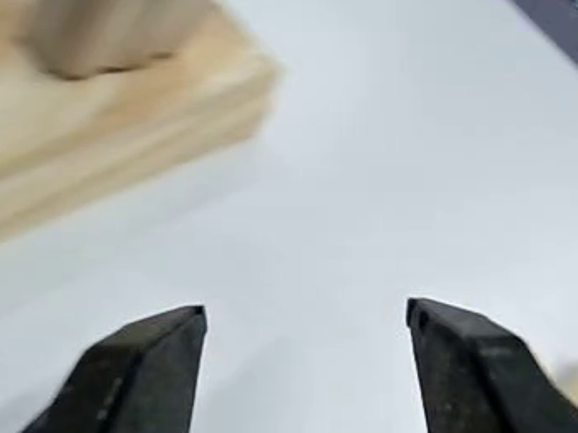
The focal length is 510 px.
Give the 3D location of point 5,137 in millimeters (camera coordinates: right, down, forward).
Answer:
(-65, -18, 123)

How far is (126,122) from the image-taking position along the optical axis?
0.141 m

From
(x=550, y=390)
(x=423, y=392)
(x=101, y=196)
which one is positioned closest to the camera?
(x=550, y=390)

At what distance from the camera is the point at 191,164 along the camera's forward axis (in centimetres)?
17.3

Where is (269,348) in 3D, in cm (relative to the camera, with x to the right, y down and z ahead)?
(-0.5, 3.8, 14.2)

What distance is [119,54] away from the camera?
0.143 m

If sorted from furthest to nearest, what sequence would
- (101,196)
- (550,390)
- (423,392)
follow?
(101,196) > (423,392) > (550,390)

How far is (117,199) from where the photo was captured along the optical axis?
0.154 metres

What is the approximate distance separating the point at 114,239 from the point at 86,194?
0.049ft

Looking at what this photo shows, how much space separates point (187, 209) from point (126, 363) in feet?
0.307

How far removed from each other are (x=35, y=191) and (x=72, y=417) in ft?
0.276

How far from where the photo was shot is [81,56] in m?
0.135

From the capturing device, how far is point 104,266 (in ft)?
0.458

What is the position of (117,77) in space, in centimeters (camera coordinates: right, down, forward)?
(-4.7, -3.8, 14.8)

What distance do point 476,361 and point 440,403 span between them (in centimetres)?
1.8

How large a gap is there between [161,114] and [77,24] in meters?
0.029

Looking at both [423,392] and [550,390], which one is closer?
[550,390]

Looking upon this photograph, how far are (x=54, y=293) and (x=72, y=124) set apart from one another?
0.042 metres

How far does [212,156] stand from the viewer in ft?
0.587

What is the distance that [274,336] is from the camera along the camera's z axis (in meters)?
0.145

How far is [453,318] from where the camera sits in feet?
0.270

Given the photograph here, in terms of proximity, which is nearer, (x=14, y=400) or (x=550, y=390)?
(x=550, y=390)
